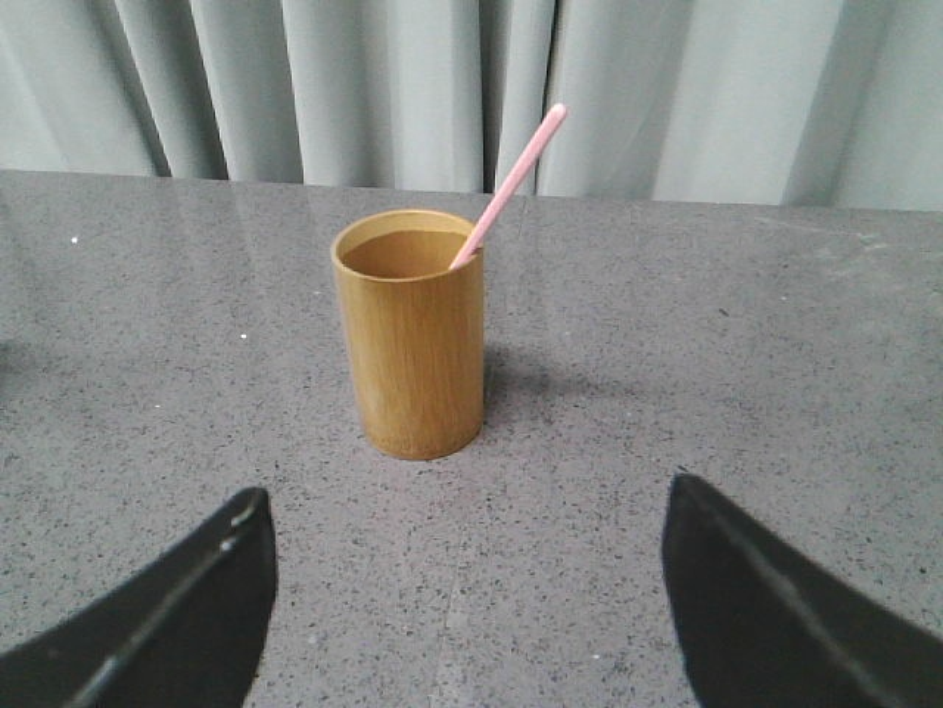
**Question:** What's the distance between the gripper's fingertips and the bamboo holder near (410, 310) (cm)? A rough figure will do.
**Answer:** 26

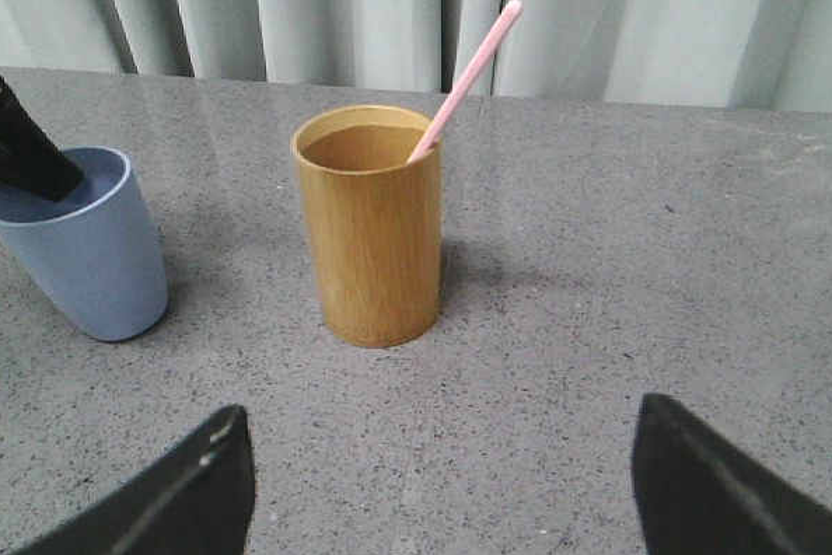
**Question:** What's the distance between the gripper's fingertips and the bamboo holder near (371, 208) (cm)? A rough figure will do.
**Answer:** 25

